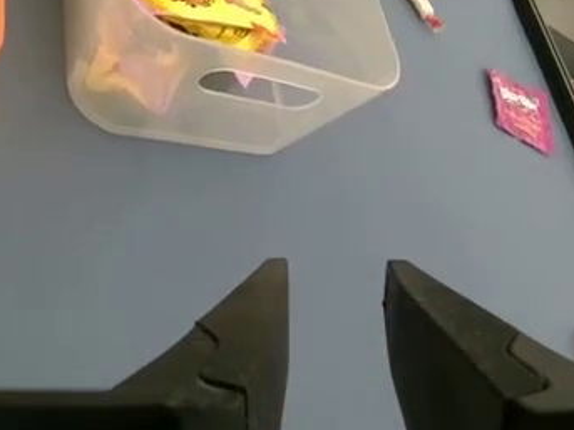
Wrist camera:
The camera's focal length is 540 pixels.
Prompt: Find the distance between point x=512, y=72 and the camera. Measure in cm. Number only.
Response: 54.1

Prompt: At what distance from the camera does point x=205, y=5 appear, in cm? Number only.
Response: 24.7

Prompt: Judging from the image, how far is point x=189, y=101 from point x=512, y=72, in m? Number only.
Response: 0.428

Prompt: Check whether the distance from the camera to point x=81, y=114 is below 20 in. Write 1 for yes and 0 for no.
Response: 1

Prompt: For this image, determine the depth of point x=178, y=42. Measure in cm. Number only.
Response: 18.5

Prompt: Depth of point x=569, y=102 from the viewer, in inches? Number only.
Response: 22.2

